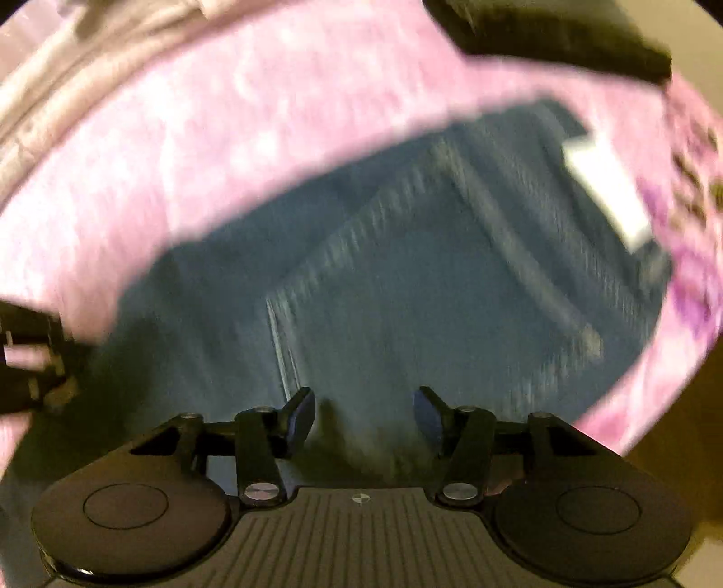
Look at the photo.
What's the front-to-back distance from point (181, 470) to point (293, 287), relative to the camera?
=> ~14.1 cm
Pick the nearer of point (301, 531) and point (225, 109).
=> point (301, 531)
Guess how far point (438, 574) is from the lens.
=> ~3.7 cm
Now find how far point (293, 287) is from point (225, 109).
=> ~21.8 cm
